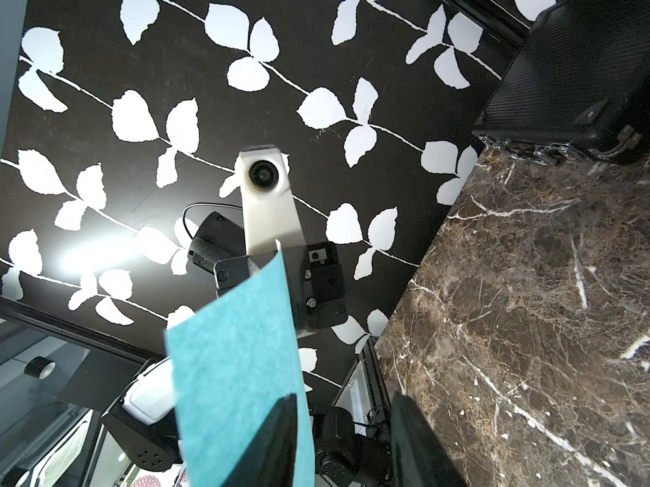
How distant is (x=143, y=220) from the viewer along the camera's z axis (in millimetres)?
665

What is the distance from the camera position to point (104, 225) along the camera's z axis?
0.67 m

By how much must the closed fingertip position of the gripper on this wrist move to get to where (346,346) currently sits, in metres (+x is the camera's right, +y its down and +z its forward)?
(0.057, 0.219, 0.664)

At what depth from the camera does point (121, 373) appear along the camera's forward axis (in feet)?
2.43

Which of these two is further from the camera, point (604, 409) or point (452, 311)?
point (452, 311)

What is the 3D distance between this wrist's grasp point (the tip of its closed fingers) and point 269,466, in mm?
36

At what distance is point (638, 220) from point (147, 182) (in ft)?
2.68

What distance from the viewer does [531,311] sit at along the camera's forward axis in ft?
1.05

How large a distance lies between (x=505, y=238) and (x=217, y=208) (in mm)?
593

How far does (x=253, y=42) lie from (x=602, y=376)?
2.376 feet

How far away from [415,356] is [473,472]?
0.21 metres

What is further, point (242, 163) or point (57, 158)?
point (57, 158)

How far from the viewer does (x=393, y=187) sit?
25.65 inches

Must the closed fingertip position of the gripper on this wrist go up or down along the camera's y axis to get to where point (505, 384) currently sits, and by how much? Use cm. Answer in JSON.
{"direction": "down", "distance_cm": 10.7}

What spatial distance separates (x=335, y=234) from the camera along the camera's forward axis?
68.0cm

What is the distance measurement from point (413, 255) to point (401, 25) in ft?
1.56

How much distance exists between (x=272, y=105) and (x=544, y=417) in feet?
2.15

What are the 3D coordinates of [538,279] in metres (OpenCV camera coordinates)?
(0.270, 0.043, 0.327)

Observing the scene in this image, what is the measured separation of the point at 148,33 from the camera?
57.3cm

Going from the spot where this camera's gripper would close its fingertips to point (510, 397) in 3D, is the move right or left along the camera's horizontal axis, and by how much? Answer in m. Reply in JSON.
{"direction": "right", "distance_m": 0.210}

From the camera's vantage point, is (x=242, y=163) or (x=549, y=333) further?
(x=549, y=333)

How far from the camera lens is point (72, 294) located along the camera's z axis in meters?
0.70

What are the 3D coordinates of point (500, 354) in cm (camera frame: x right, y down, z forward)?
(22.7, 13.5, 33.6)

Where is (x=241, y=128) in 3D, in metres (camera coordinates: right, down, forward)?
(-0.180, -0.235, 0.618)

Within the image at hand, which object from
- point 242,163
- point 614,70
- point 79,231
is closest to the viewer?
point 242,163

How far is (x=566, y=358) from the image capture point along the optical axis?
26.3 cm

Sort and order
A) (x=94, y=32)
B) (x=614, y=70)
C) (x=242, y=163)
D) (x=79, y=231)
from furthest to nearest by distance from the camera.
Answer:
(x=79, y=231) → (x=94, y=32) → (x=614, y=70) → (x=242, y=163)
